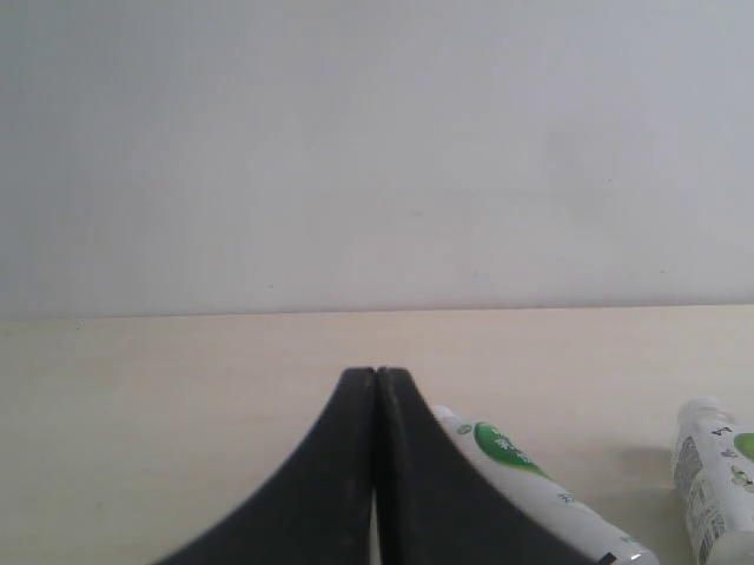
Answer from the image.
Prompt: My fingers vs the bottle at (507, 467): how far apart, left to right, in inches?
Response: 3.1 inches to the right

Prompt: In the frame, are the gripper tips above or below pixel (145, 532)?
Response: above

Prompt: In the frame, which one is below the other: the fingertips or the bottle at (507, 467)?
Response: the bottle at (507, 467)

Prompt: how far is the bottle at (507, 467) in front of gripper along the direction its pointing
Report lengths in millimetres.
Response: 190 millimetres

